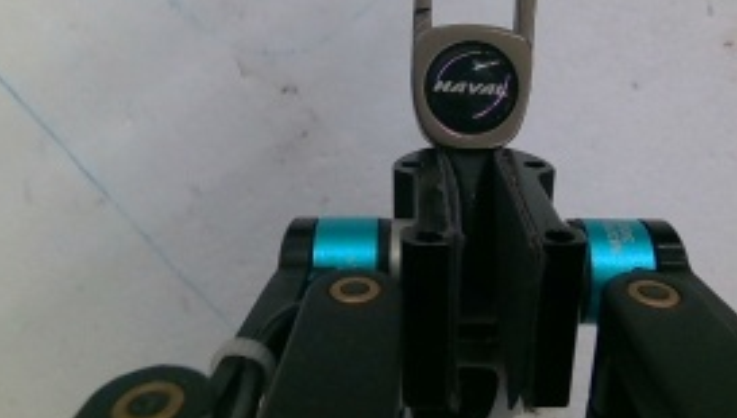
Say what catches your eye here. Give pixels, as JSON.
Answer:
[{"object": "key fob", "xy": [473, 49]}]

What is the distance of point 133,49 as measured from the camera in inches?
6.99

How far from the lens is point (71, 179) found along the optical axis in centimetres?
17.6

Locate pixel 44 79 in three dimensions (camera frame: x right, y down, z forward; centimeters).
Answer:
(-9.5, -3.9, 17.6)

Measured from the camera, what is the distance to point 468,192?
0.354 ft

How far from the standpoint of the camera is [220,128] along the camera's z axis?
17.8cm

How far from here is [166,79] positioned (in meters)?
0.178

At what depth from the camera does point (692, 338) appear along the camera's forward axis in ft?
0.213

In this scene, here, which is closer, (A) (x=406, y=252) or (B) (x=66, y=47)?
(A) (x=406, y=252)

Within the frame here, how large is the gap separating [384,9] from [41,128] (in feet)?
0.355

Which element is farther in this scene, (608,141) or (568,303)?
(608,141)

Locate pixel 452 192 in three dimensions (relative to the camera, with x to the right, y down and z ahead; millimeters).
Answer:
(14, -3, 95)

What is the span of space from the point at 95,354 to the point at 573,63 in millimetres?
170

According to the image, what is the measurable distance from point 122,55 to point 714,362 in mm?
172

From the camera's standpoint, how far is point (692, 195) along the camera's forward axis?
18.4 cm

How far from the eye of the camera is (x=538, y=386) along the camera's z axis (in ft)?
0.268

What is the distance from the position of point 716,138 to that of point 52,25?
0.213 metres
